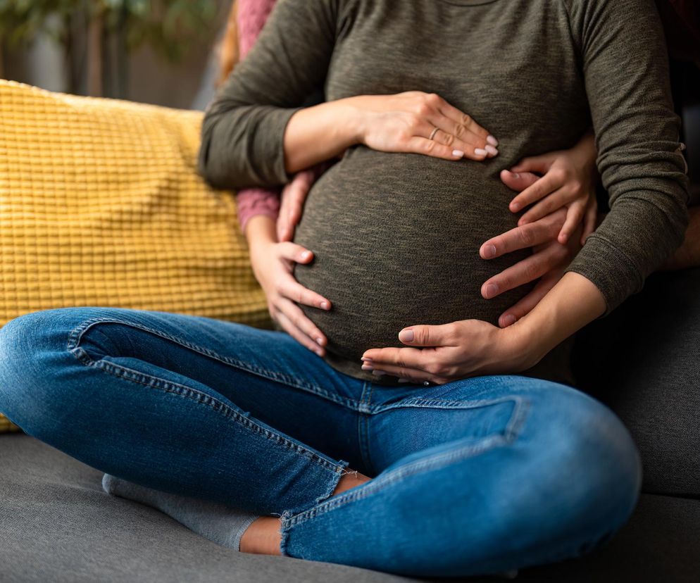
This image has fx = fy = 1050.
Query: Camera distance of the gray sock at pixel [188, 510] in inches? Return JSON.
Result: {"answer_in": 42.8}
